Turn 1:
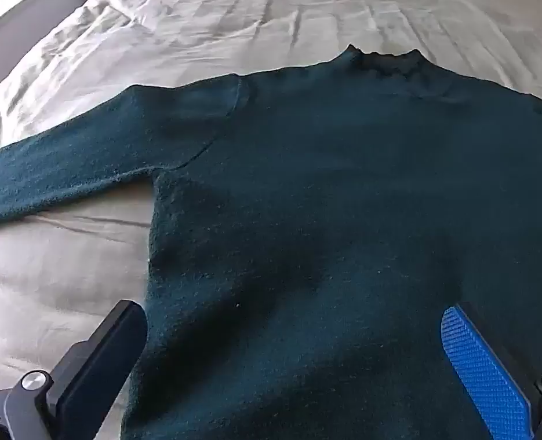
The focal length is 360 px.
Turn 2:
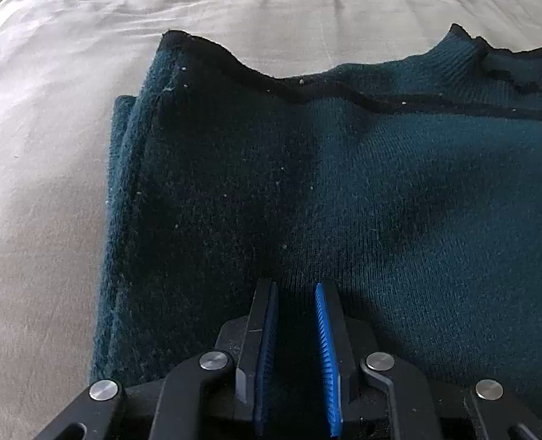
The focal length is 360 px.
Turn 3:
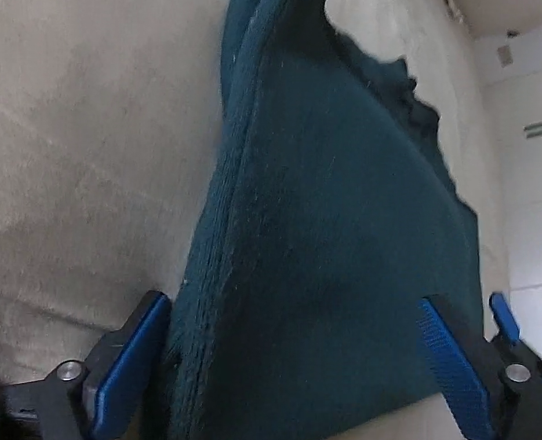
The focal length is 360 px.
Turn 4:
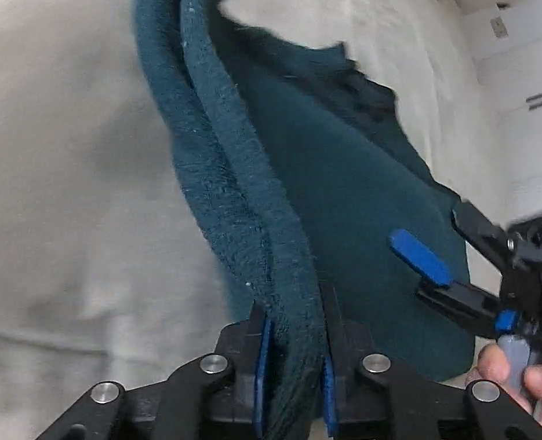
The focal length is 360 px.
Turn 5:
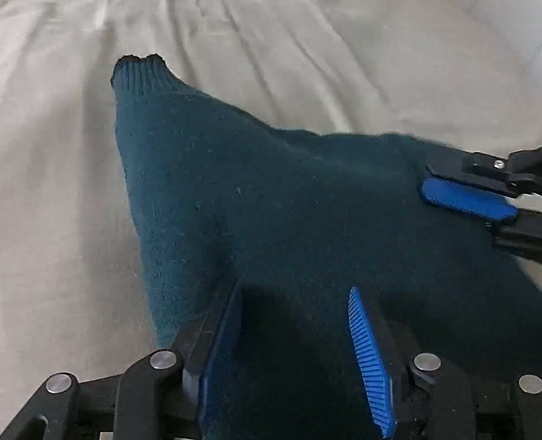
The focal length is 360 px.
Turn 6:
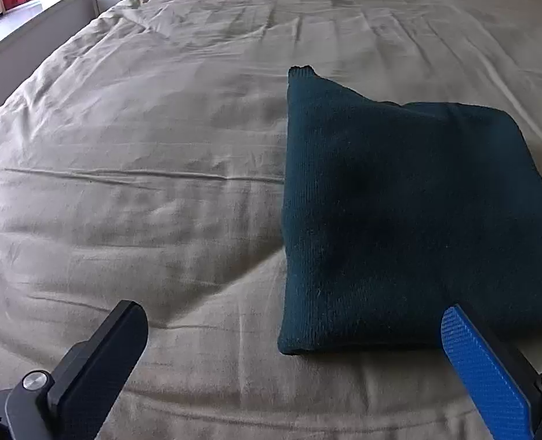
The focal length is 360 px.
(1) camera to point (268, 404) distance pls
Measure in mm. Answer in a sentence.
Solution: The z-distance from the camera to point (268, 404) is 154 mm.
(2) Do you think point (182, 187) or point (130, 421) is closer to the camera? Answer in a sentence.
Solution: Out of point (182, 187) and point (130, 421), closest to the camera is point (130, 421).
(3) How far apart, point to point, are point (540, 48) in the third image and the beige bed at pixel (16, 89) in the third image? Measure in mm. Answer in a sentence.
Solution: Going straight from point (540, 48) in the third image to the beige bed at pixel (16, 89) in the third image covers 2634 mm.
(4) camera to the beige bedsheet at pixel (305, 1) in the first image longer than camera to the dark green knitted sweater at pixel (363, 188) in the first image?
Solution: Yes.
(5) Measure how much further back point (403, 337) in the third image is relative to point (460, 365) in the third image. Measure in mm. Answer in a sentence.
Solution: The depth gap between point (460, 365) in the third image and the farther point (403, 337) in the third image is 152 mm.
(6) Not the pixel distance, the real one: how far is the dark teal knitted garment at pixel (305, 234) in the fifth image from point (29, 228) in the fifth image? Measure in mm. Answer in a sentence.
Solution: A straight line from the dark teal knitted garment at pixel (305, 234) in the fifth image to point (29, 228) in the fifth image would be 134 mm long.
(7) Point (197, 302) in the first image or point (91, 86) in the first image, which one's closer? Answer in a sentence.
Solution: Between point (91, 86) in the first image and point (197, 302) in the first image, the one more in the foreground is point (197, 302) in the first image.
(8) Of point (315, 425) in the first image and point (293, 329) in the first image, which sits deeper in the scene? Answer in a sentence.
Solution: Of point (315, 425) in the first image and point (293, 329) in the first image, the camera is farther from point (293, 329) in the first image.
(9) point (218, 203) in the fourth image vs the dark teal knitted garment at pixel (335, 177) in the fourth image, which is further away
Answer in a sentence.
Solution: Of point (218, 203) in the fourth image and the dark teal knitted garment at pixel (335, 177) in the fourth image, the one sitting further away is the dark teal knitted garment at pixel (335, 177) in the fourth image.
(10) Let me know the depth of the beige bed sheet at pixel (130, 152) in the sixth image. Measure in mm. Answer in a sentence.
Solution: Seen from the camera, the beige bed sheet at pixel (130, 152) in the sixth image lies at a depth of 272 mm.
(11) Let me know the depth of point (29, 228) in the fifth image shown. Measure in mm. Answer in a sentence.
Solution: The depth of point (29, 228) in the fifth image shown is 148 mm.
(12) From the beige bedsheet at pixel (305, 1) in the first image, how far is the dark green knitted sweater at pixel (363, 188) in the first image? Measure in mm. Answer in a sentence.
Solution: A straight line from the beige bedsheet at pixel (305, 1) in the first image to the dark green knitted sweater at pixel (363, 188) in the first image would be 491 mm long.
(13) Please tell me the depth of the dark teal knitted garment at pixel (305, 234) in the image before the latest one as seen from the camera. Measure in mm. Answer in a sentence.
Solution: In camera coordinates, the dark teal knitted garment at pixel (305, 234) in the image before the latest one has a depth of 149 mm.
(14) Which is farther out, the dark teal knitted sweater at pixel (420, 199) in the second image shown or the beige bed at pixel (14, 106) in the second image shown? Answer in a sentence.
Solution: Of the dark teal knitted sweater at pixel (420, 199) in the second image shown and the beige bed at pixel (14, 106) in the second image shown, the more remote from the camera is the beige bed.
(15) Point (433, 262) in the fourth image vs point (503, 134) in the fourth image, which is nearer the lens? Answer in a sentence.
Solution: Point (433, 262) in the fourth image and point (503, 134) in the fourth image differ in depth, and the closer of them is point (433, 262) in the fourth image.
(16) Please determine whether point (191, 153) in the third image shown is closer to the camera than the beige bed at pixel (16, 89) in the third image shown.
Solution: No.
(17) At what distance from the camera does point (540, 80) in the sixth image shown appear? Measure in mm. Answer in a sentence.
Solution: The depth of point (540, 80) in the sixth image shown is 340 mm.
